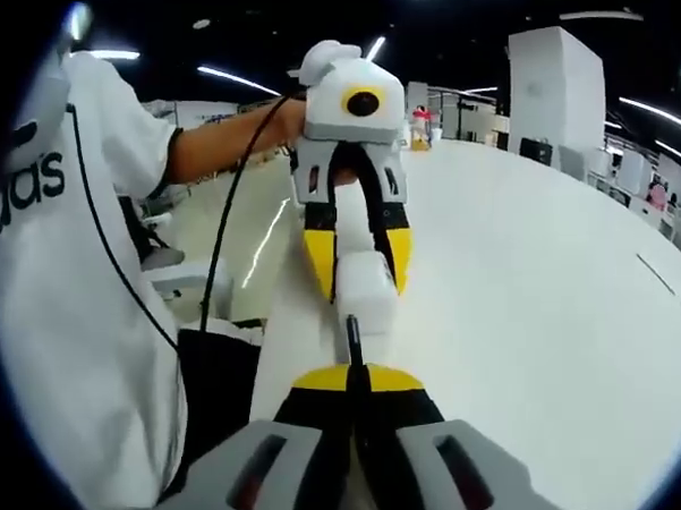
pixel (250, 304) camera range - 1.3m
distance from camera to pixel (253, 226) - 2.3m
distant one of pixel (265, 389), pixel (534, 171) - pixel (534, 171)
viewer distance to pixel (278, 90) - 5.0m
